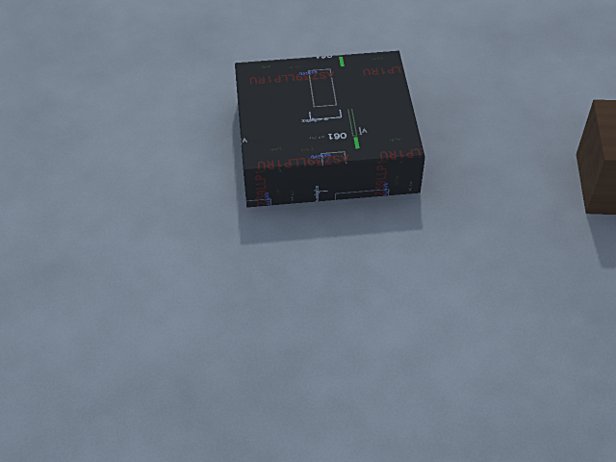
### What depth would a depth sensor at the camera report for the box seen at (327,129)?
About 45.1 cm.

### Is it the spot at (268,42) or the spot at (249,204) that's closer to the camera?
The spot at (249,204).

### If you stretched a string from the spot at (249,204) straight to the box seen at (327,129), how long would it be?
About 5.2 cm.

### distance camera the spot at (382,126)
About 45.2 cm.

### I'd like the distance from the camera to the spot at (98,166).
About 47.5 cm.

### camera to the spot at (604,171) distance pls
About 43.0 cm.

